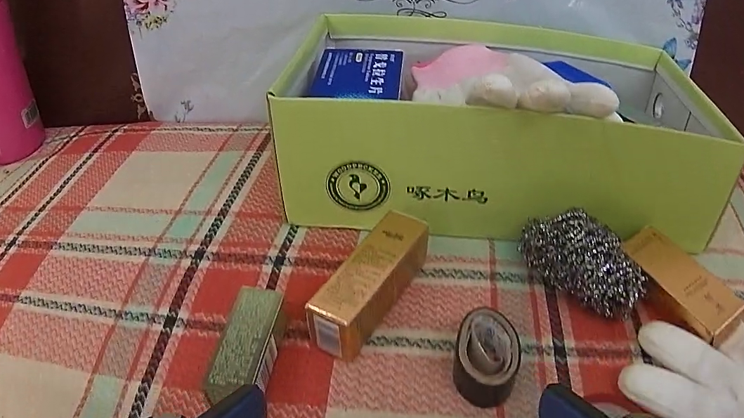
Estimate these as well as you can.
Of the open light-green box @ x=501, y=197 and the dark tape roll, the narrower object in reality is the dark tape roll.
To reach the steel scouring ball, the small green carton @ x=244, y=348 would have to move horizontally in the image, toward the right.
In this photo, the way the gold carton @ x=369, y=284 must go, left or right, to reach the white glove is right.
